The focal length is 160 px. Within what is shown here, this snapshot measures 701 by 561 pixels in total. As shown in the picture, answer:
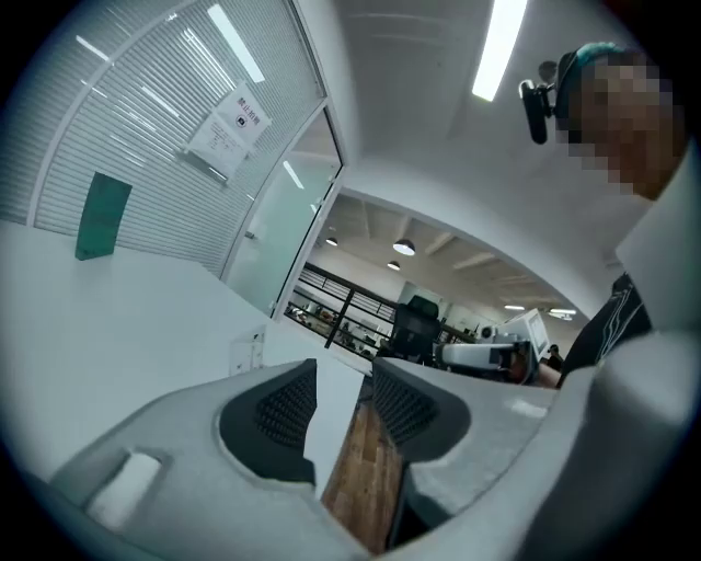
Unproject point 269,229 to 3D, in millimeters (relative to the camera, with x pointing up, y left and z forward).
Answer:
(437, 695, 1387)

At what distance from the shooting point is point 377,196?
2017 millimetres

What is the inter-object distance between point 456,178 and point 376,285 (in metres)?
3.04

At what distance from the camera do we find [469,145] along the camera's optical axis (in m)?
1.76

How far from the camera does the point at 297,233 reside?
1.81 m

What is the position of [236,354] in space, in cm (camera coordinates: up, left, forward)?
(-10.2, 14.7, 18.4)

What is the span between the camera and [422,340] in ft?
5.33

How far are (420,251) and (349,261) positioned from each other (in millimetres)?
1979

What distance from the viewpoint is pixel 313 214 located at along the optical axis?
193.9cm

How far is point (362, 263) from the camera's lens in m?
4.45

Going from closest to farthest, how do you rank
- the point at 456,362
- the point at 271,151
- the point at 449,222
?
the point at 456,362 → the point at 271,151 → the point at 449,222

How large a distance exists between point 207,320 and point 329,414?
399 mm

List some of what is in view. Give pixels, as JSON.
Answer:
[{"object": "glass wall", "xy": [164, 119]}]

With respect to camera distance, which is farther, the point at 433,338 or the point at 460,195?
the point at 460,195

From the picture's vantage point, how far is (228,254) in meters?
0.99

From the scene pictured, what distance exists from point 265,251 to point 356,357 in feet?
5.71

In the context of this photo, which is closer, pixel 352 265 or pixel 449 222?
pixel 449 222

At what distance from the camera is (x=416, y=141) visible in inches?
79.30
